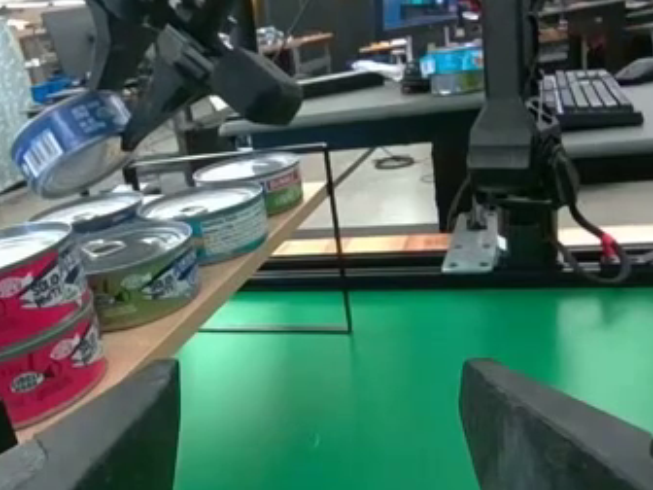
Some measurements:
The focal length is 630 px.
Prompt: What's the minimum gripper opening that fits around the blue-labelled can at column 68, row 152? Roughly is fine. Answer in a sentence.
Response: The real width of the blue-labelled can at column 68, row 152 is roughly 5 centimeters.

Prompt: Depth reading at the blue-labelled can at column 68, row 152? Roughly is fine. Answer in a sentence.
Response: The estimated depth of the blue-labelled can at column 68, row 152 from the camera is 39 centimeters.

Prompt: What length does the blue-labelled can at column 68, row 152 have? Roughly is fine. Answer in a sentence.
Response: Taking its longest dimension, the blue-labelled can at column 68, row 152 measures about 8 centimeters.

